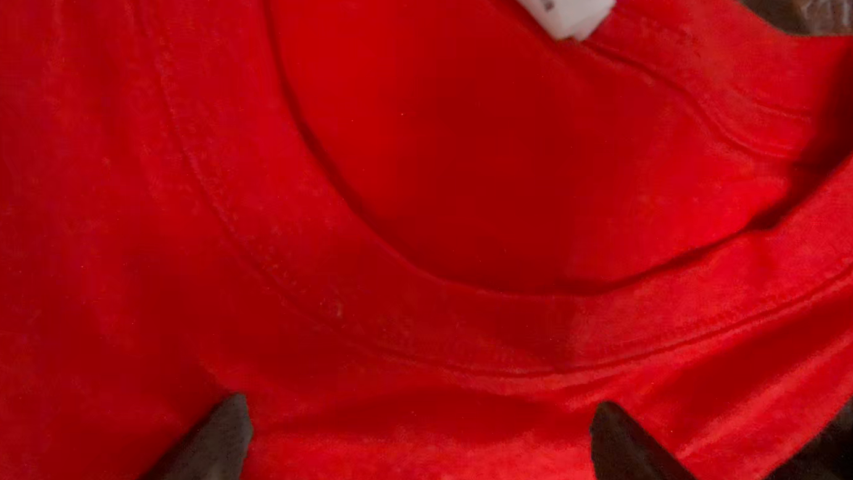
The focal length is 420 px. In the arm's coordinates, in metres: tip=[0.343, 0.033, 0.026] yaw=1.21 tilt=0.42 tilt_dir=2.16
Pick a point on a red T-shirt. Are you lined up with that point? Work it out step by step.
Red T-shirt: at (216, 146)
Going straight down, the gripper lands at: (403, 408)
Error right in the image ≈ -0.040 m
Error up in the image ≈ 0.060 m
Image right, in the arm's axes = (cos(yaw), sin(yaw)) = (cos(1.21), sin(1.21)) = (0.353, 0.936)
Image up, in the arm's axes = (-sin(yaw), cos(yaw)) = (-0.936, 0.353)
Move = error right * image right + error up * image up = -0.040 * (0.353, 0.936) + 0.060 * (-0.936, 0.353) = (-0.070, -0.016) m
Target = tip + move = (0.343, 0.033) + (-0.070, -0.016) = (0.273, 0.017) m
Distance to move = sqrt((-0.070)^2 + (-0.016)^2) = 0.072 m
Lined up (within 0.02 m)? 0.072 >= 0.02, so no
